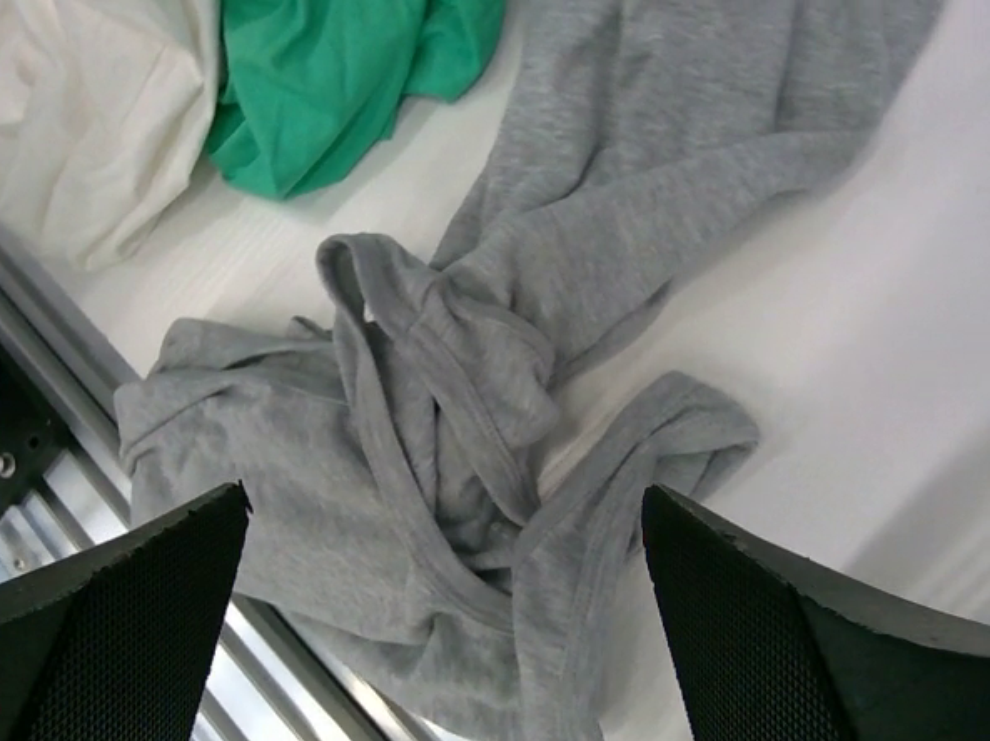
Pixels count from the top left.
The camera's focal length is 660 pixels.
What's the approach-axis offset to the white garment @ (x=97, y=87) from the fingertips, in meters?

0.243 m.

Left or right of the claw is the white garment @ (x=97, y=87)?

Left.

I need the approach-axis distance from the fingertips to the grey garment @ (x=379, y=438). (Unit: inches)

2.8 in.

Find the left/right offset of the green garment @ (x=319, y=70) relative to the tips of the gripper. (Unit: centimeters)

Left by 5.7 cm.

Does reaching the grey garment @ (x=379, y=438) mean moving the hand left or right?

Left.

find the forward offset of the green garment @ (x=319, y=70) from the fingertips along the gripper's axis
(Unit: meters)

0.226 m.

